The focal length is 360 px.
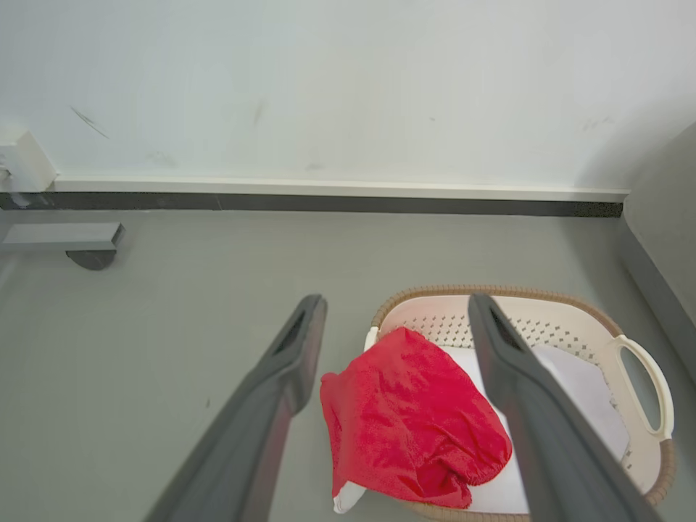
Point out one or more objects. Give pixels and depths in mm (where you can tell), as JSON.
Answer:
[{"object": "plain red garment", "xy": [410, 420]}, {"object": "flat white cloth", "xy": [577, 385], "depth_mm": 411}, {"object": "grey floor", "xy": [143, 362], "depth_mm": 532}, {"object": "basket", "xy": [432, 325], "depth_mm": 449}]

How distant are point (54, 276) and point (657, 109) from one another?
108.4 cm

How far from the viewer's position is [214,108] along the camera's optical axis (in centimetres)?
59.8

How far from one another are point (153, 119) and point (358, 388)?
562 mm

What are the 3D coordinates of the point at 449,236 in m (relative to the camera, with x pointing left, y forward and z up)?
(-0.205, 0.699, 0.050)

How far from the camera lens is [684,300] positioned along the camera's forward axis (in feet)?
1.46

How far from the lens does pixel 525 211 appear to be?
0.73 m

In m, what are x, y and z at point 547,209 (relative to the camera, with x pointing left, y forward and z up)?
(-0.435, 0.728, 0.113)

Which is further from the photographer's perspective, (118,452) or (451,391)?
(118,452)

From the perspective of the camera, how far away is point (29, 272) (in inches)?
25.39

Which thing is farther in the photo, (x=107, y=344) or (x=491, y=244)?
(x=491, y=244)

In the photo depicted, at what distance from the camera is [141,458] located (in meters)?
0.45

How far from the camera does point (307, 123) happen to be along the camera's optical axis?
61.0 cm

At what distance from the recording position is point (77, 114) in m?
0.61

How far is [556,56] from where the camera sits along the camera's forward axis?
1.673 feet

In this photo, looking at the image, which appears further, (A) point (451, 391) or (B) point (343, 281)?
(B) point (343, 281)

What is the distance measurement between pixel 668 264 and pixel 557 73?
344 mm

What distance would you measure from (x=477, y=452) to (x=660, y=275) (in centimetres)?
41.6
